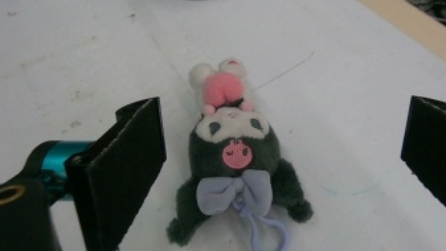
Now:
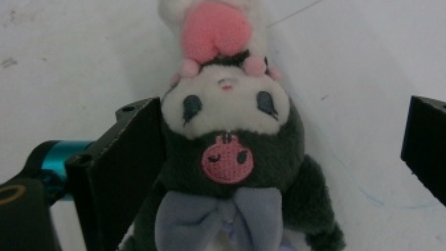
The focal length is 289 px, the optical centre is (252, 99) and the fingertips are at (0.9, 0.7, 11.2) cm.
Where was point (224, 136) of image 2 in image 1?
[234, 141]
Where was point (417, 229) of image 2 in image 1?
[360, 207]
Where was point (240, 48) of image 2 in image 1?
[238, 96]
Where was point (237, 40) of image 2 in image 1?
[237, 91]
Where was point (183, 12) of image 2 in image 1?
[204, 79]
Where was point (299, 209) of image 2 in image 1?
[281, 186]
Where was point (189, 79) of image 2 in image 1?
[211, 115]
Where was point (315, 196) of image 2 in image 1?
[290, 178]
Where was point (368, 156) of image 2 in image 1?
[323, 165]
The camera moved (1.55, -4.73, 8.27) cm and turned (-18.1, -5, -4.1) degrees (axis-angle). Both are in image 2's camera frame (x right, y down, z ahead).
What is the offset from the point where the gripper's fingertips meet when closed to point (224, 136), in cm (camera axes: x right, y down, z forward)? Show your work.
Same point in image 1: (234, 141)
Lens distortion: small
With the camera's turn undone = (234, 141) rotated by (18.1, 5, 4.1) degrees = (260, 48)
Parallax in y = 48 - 136 = -88 px
Pixels from centre = 48 - 99 = -51 px
Depth = (focal length * move down - pixels from centre * move ahead) / parallax = (289 * (-4.73) - (-51) * 8.27) / (-88) = (-1366.97 - (-421.77)) / (-88) = -945.2 / (-88) = 10.7 cm
Right of the camera = (x - centre x) * depth / focal length = (224 - 252) * 10.7 / 289 = -1.0 cm
Down from the camera = (y - centre y) * depth / focal length = (136 - 99) * 10.7 / 289 = 1.4 cm
Offset = (right, down, depth) - fingertips = (-1.0, 1.4, 10.7) - (0.9, 0.7, 11.2) = (-1.9, 0.7, -0.5) cm
Between the fingers? yes
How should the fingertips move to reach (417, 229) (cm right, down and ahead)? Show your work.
Same point in image 1: (360, 207)
Lens distortion: small
With the camera's turn undone = (360, 207) rotated by (18.1, 5, 4.1) degrees = (377, 121)
Parallax in y = 121 - 229 = -108 px
Pixels from centre = 121 - 99 = 22 px
Depth = (focal length * move down - pixels from centre * move ahead) / parallax = (289 * (-4.73) - 22 * 8.27) / (-108) = (-1366.97 - 181.94) / (-108) = -1548.91 / (-108) = 14.3 cm
Right of the camera = (x - centre x) * depth / focal length = (417 - 252) * 14.3 / 289 = 8.2 cm
Down from the camera = (y - centre y) * depth / focal length = (229 - 99) * 14.3 / 289 = 6.4 cm
Offset = (right, down, depth) - fingertips = (8.2, 6.4, 14.3) - (0.9, 0.7, 11.2) = (7.3, 5.7, 3.1) cm
Between the fingers? no
